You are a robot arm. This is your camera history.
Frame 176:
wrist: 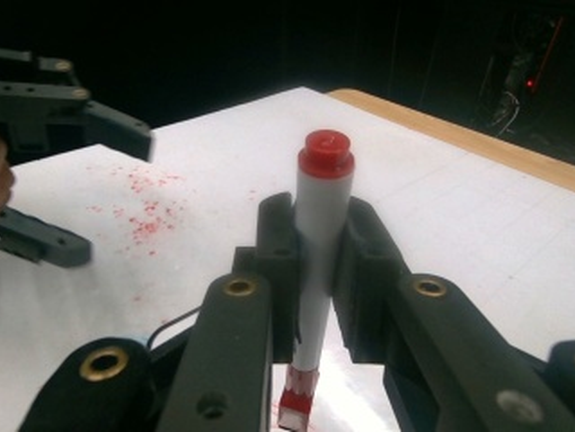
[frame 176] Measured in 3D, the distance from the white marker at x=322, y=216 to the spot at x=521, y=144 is 200cm.
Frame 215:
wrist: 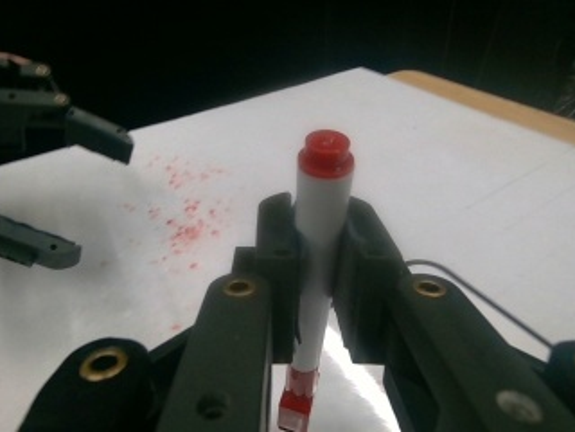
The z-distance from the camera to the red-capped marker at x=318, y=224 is 8cm.
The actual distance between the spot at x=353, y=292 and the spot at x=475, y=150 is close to 31cm.
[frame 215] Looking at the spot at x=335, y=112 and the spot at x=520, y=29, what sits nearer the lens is the spot at x=335, y=112.
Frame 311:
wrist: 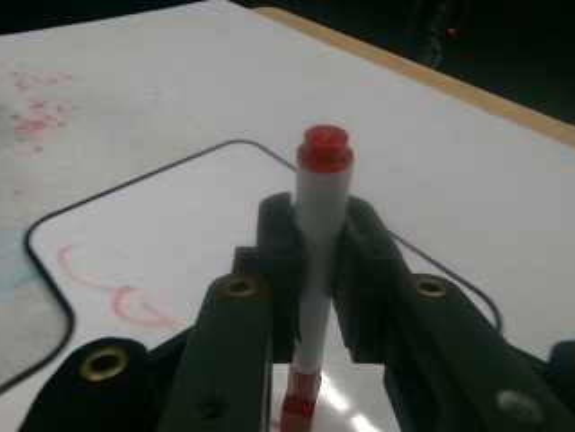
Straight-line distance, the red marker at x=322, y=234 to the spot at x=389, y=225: 16cm.
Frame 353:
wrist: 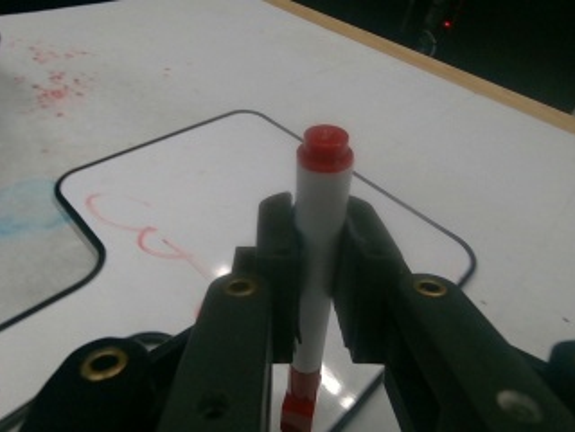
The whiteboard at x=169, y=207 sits 22cm from the camera.
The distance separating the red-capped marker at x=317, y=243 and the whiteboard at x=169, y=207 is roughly 15cm.
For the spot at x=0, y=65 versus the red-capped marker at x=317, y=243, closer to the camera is the red-capped marker at x=317, y=243.
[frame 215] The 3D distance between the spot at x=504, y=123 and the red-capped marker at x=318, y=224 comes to 37cm.
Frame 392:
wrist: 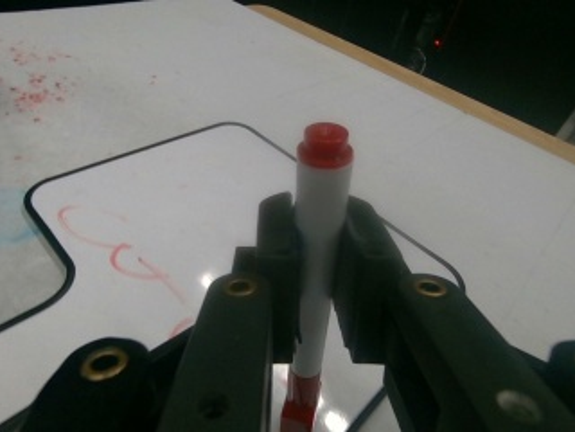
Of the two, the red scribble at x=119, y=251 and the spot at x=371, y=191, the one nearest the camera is the red scribble at x=119, y=251.
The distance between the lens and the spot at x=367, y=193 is 27cm.
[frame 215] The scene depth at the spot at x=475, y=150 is 34cm.
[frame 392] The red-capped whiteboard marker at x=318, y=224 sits 9cm from the camera.
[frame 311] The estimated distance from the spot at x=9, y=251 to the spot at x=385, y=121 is 28cm.
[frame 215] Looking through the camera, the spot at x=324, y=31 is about 125cm away.
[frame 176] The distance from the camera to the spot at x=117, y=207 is 34cm.
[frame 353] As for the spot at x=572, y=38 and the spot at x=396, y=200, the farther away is the spot at x=572, y=38.
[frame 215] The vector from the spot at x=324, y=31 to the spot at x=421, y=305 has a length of 133cm.
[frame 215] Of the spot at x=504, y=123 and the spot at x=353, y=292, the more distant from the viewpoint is the spot at x=504, y=123.
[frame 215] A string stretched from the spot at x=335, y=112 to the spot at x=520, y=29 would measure 122cm.
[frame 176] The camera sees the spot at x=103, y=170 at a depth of 39cm.
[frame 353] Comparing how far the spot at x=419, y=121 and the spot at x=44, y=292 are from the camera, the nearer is the spot at x=44, y=292.
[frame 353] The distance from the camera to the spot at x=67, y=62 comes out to 34cm.
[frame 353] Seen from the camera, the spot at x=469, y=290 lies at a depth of 21cm.
